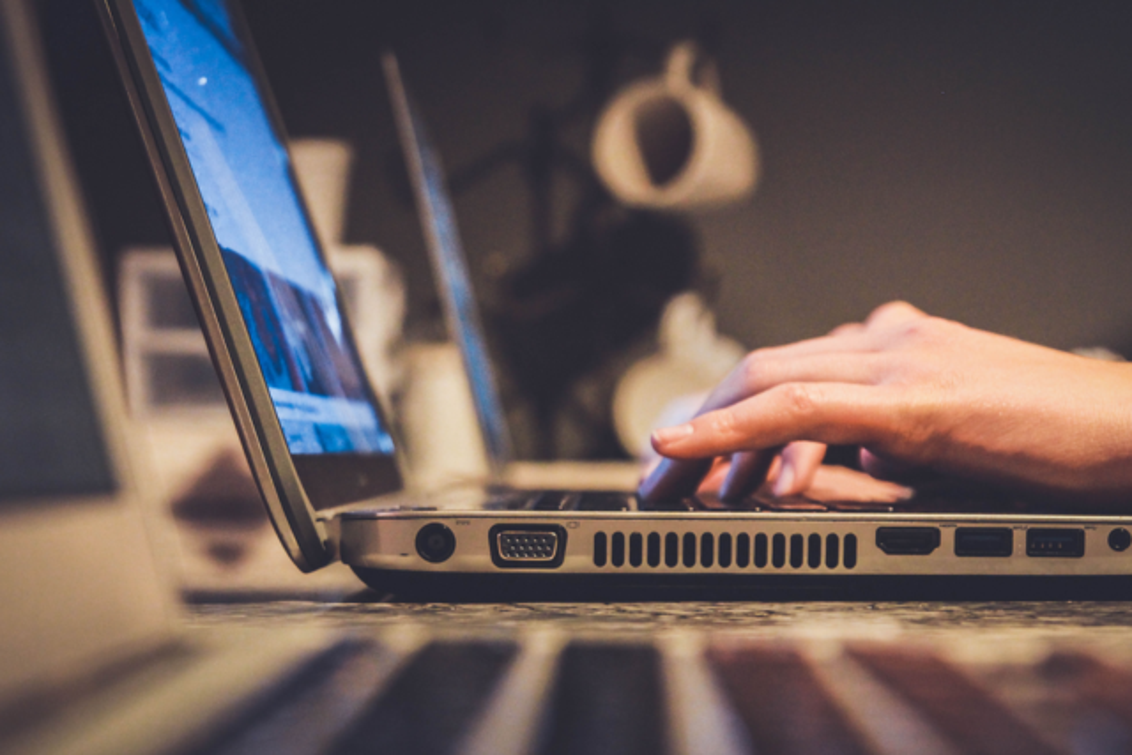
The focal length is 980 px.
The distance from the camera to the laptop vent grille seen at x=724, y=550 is 8 in.
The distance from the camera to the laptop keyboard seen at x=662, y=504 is 9 in.
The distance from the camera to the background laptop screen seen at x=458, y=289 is 21 in.
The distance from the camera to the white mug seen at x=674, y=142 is 25 in.
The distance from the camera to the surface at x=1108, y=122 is 27 in.
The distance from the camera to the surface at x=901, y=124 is 28 in.
